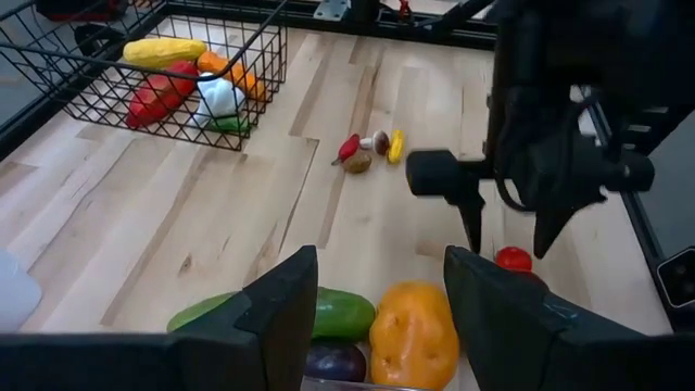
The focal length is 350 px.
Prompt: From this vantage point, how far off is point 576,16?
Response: Depth: 20.4 centimeters.

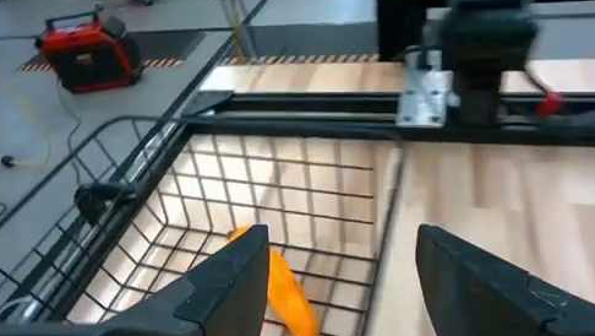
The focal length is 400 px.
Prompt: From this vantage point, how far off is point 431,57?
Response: Depth: 54.0 centimeters.

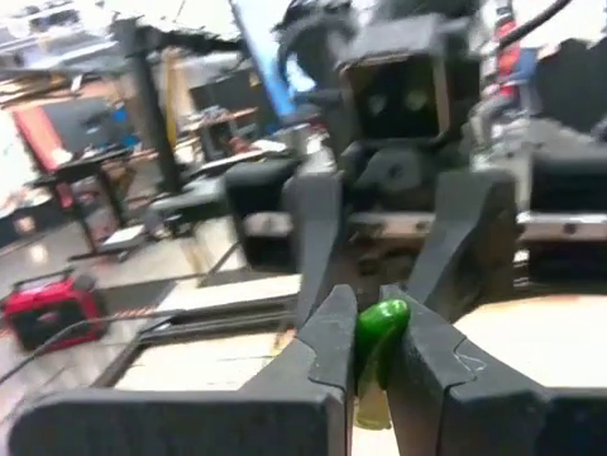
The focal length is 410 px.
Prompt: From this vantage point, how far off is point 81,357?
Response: Depth: 243.8 centimeters.

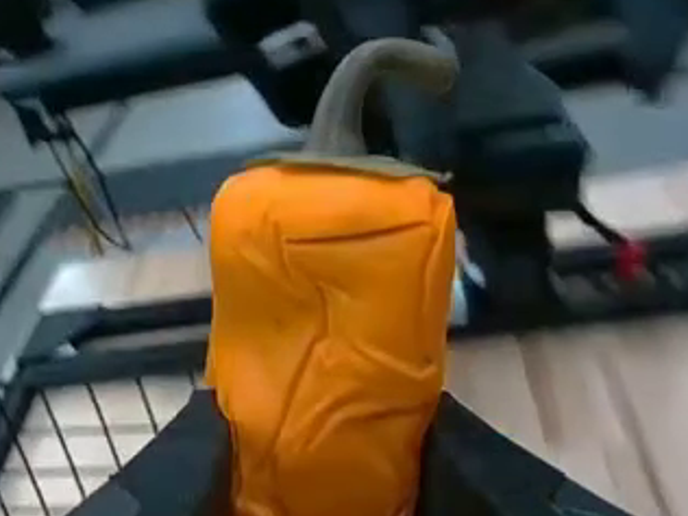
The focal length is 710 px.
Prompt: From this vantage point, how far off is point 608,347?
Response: Depth: 47.2 centimeters.

